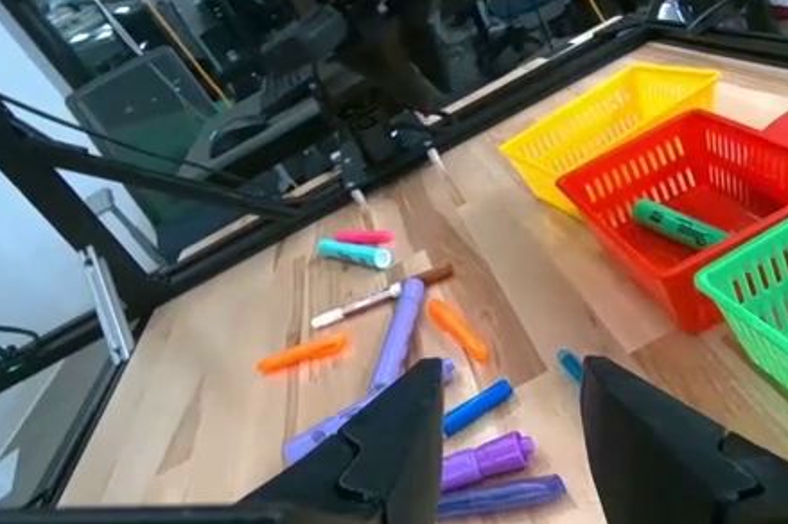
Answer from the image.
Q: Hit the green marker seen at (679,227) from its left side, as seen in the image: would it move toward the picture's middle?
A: no
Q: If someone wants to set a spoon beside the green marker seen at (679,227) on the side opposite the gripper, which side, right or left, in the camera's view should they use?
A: right
